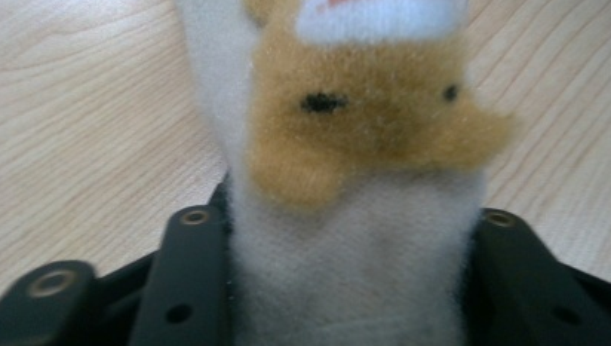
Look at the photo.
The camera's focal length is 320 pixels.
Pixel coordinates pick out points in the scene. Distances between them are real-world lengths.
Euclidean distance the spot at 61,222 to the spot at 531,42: 19 cm
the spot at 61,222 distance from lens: 11 cm
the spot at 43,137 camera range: 11 cm
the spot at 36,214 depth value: 11 cm
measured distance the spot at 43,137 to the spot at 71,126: 1 cm
